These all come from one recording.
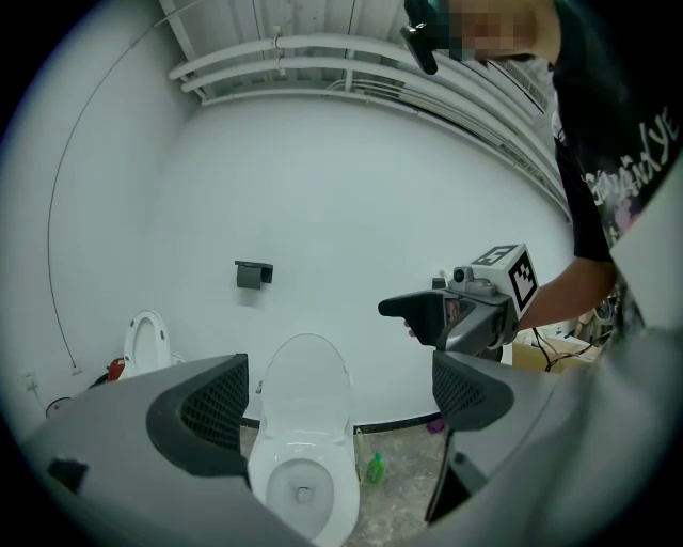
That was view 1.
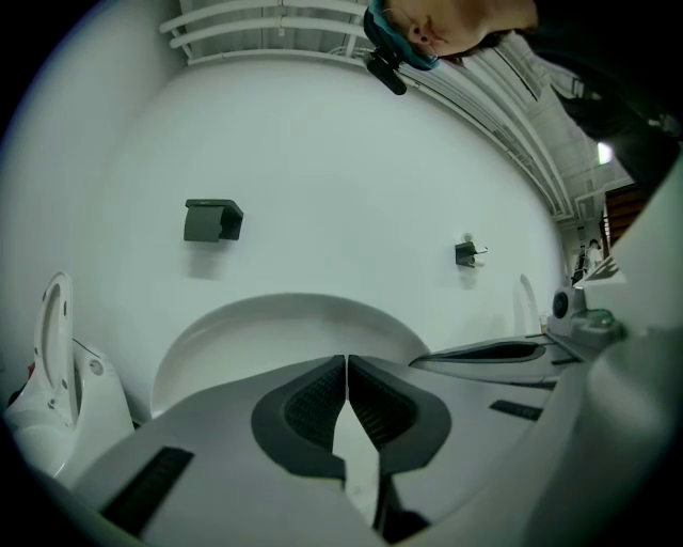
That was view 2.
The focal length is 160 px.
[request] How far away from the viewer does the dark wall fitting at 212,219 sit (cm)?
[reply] 38.7
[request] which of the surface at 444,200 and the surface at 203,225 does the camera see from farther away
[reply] surface at 444,200
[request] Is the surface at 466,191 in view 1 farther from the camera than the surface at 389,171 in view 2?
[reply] yes
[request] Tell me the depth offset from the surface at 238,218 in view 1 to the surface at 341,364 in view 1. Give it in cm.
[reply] -25.4
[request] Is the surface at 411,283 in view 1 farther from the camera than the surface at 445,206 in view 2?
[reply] yes
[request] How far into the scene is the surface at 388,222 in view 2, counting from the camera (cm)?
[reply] 63.5
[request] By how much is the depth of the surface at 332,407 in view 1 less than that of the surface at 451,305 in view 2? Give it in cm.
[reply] 15.9
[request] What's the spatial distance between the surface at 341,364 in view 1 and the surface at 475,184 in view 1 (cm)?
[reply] 168.7
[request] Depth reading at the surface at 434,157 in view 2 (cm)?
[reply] 77.2
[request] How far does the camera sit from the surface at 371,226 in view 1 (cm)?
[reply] 92.0
